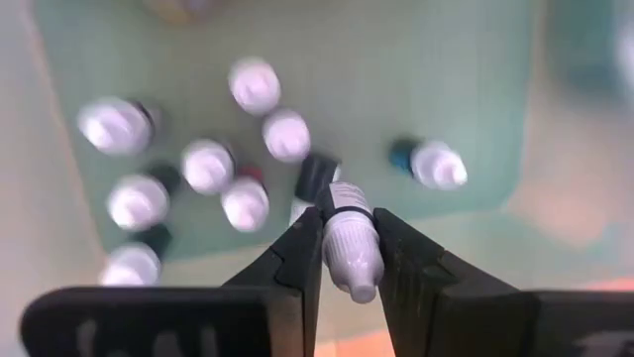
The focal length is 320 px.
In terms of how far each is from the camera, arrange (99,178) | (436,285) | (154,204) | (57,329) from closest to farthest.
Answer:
(57,329) < (436,285) < (154,204) < (99,178)

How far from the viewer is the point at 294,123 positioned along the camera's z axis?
0.12 meters

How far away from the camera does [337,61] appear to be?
156mm

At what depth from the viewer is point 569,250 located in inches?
8.64

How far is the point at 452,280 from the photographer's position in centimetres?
6.3

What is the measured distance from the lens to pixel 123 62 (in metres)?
0.14

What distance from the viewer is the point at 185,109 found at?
0.482 feet

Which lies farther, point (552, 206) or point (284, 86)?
point (552, 206)

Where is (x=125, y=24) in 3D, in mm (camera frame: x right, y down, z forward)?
(-80, -65, 134)

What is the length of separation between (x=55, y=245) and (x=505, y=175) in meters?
0.24

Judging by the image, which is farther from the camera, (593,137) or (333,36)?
(593,137)

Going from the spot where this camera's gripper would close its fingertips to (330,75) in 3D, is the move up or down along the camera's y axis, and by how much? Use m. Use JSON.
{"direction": "up", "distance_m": 0.069}

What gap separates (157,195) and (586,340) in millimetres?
125

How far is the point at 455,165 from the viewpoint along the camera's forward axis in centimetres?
13.4

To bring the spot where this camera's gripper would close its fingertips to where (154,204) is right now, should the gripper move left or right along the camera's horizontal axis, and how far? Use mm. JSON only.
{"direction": "left", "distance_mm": 71}

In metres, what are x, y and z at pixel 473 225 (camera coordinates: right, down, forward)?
(0.096, 0.028, 0.197)

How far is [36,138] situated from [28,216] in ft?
0.12

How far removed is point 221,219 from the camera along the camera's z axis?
0.534 feet

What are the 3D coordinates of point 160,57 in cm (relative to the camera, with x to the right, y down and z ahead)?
(-6.8, -5.3, 14.0)

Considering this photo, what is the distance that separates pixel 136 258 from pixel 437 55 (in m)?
0.17

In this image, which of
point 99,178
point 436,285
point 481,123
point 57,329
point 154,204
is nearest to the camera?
point 57,329

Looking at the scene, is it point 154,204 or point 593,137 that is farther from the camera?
point 593,137

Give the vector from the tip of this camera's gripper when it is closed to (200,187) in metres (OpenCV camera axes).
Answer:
(-0.052, -0.016, 0.007)

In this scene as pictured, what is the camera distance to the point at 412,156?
149 millimetres

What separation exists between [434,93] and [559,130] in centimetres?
8.8

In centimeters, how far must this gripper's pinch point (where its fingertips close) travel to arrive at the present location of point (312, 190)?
5.2

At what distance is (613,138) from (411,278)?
8.60 inches
